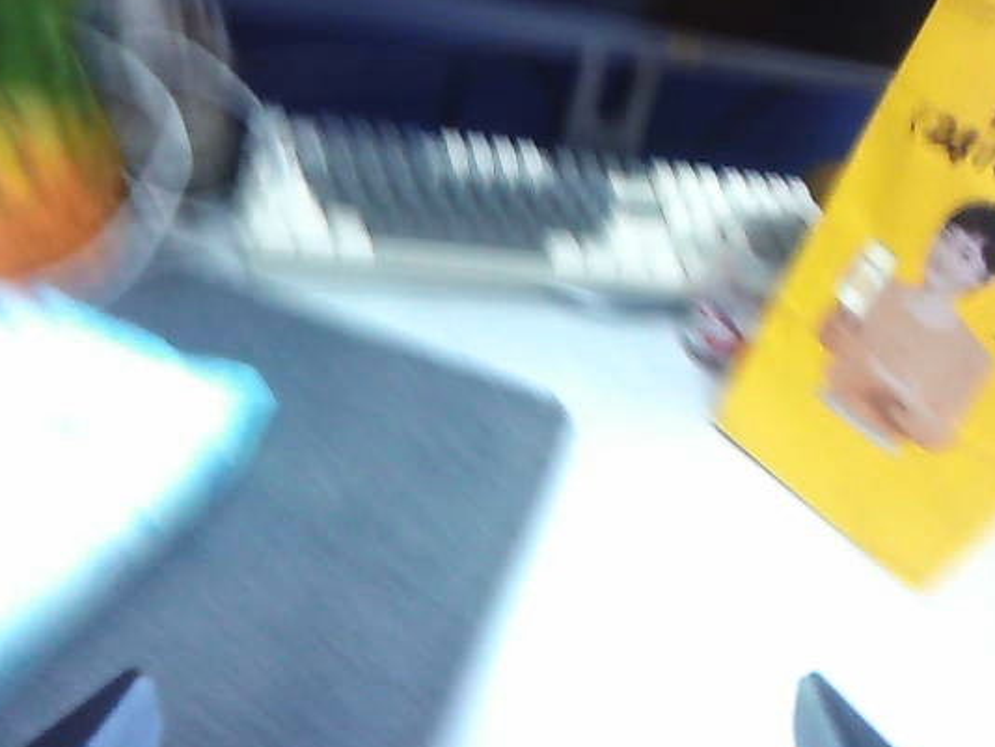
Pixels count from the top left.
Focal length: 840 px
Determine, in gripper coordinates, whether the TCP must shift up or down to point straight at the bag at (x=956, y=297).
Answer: down
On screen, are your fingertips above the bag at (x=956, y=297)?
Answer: no
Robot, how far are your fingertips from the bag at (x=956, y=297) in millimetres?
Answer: approx 355 mm
